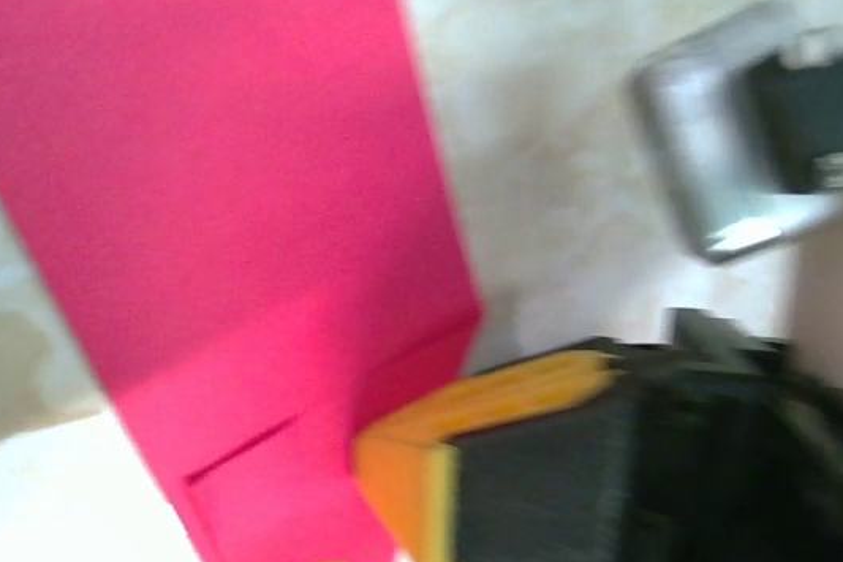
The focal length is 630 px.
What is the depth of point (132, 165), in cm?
11.6
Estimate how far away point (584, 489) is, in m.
0.114
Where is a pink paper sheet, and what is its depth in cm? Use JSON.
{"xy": [206, 152], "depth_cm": 12.3}
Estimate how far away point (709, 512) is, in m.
0.113
